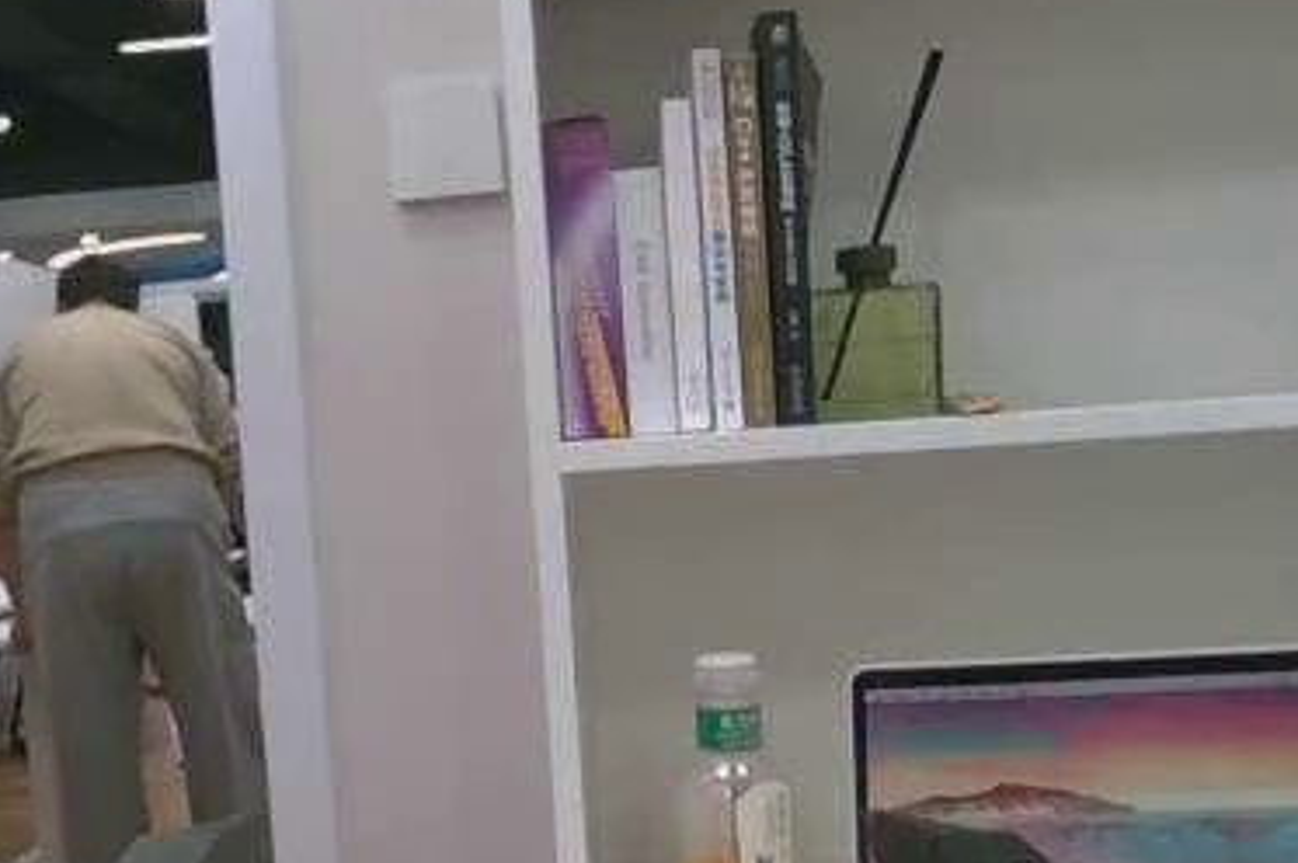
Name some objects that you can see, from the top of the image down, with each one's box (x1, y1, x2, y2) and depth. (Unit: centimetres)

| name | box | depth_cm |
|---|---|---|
| book | [752, 10, 821, 425] | 85.3 |
| book | [689, 49, 745, 432] | 85.6 |
| green reed diffuser | [814, 49, 943, 421] | 92.3 |
| book | [724, 56, 776, 428] | 86.5 |
| book | [661, 97, 713, 432] | 87.0 |
| book | [543, 118, 626, 438] | 87.7 |
| book | [612, 167, 679, 435] | 87.7 |

